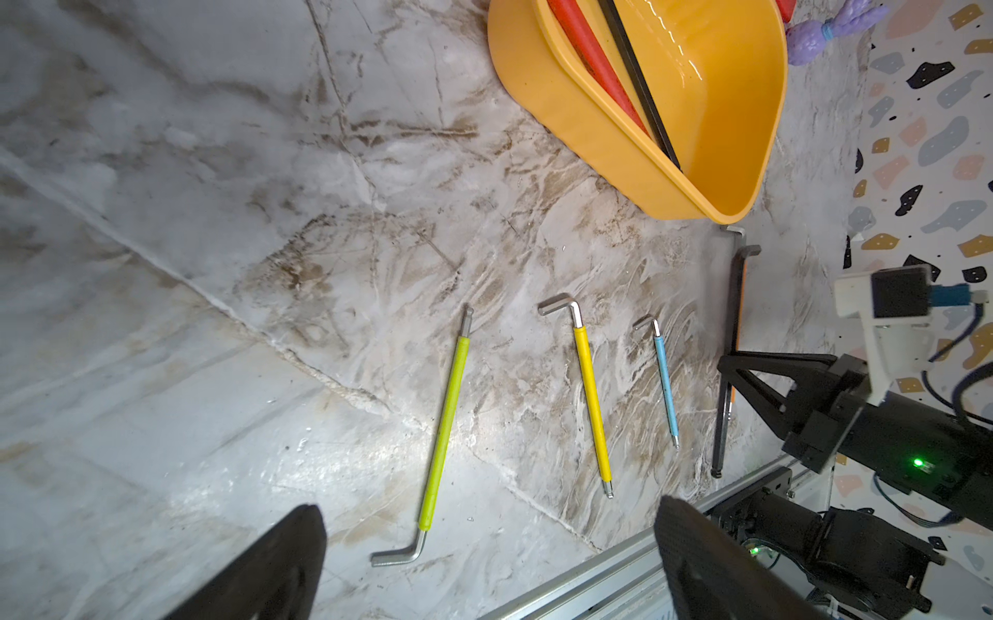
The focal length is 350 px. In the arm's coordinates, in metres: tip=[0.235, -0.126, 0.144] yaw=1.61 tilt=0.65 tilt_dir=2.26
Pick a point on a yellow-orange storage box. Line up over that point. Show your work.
Yellow-orange storage box: pixel (590, 124)
Where the gripper would land: (376, 395)
Error right in the picture ~ 0.118 m
Error up in the picture ~ 0.150 m
Picture right, in the arm's axes = (cos(yaw), sin(yaw)) = (cos(1.61), sin(1.61)) = (-0.039, 0.999)
Picture up, in the arm's axes = (-sin(yaw), cos(yaw)) = (-0.999, -0.039)
Move = error right * picture right + error up * picture up = 0.118 * (-0.039, 0.999) + 0.150 * (-0.999, -0.039) = (-0.154, 0.112) m
Target = tip + move = (0.235, -0.126) + (-0.154, 0.112) = (0.081, -0.014) m
Distance to move = sqrt((-0.154)**2 + 0.112**2) = 0.190 m
Lined up before the move (within 0.02 m)? 0.190 >= 0.02, so no
